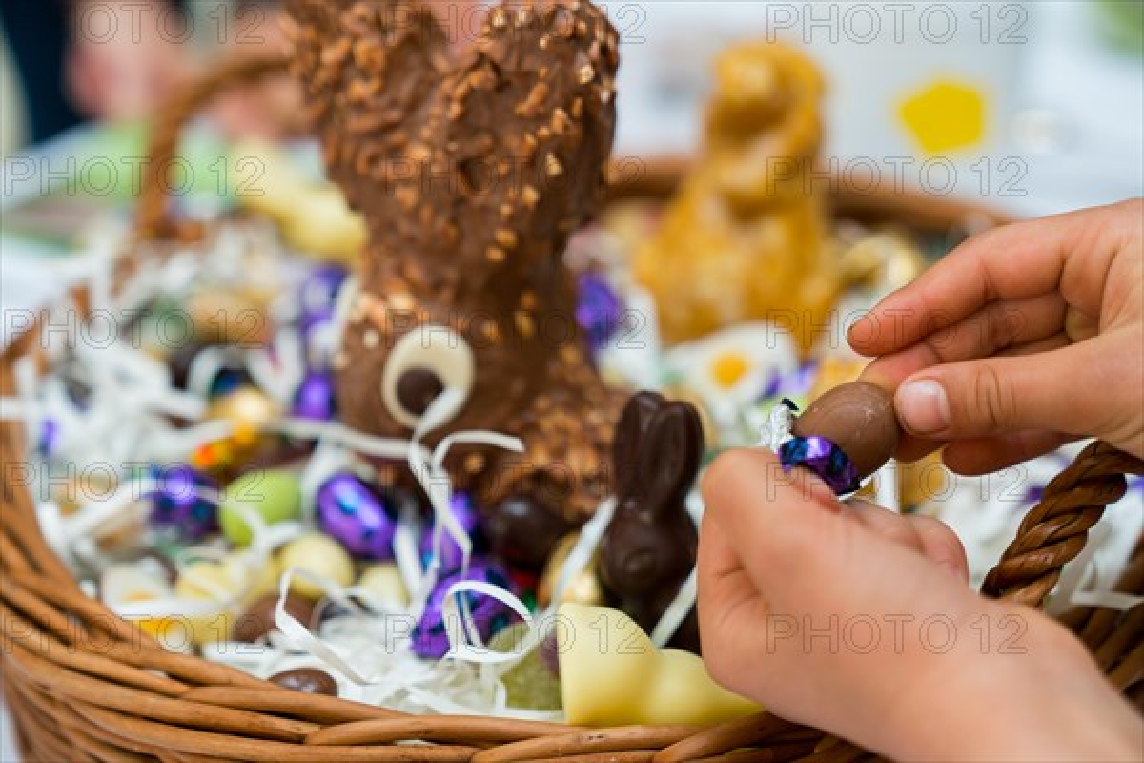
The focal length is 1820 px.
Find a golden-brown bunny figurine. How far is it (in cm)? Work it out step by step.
Location: (750, 208)
Edges: (727, 323), (780, 44)
Size in the image = √((780 − 727)² + (323 − 44)²) = 284 px
Real size ≈ 11.9 cm
Depth = focal length × real size ÷ size in the image = 1820 × 11.9 ÷ 284 = 76.3 cm
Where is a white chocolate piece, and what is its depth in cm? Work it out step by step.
Location: (633, 676)
Edges: (557, 645), (755, 712)
Size in the image = √((755 − 557)² + (712 − 645)²) = 209 px
Real size ≈ 5.9 cm
Depth = focal length × real size ÷ size in the image = 1820 × 5.9 ÷ 209 = 51.4 cm
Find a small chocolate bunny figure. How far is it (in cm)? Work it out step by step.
Location: (653, 510)
Edges: (649, 630), (656, 393)
Size in the image = √((656 − 649)² + (630 − 393)²) = 237 px
Real size ≈ 7.2 cm
Depth = focal length × real size ÷ size in the image = 1820 × 7.2 ÷ 237 = 55.3 cm
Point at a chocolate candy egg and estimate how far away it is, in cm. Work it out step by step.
Location: (855, 424)
Edges: (809, 407), (897, 441)
Size in the image = √((897 − 809)² + (441 − 407)²) = 94 px
Real size ≈ 2.5 cm
Depth = focal length × real size ÷ size in the image = 1820 × 2.5 ÷ 94 = 48.4 cm
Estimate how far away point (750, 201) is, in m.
0.76
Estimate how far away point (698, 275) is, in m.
0.77
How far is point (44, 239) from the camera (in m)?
0.94
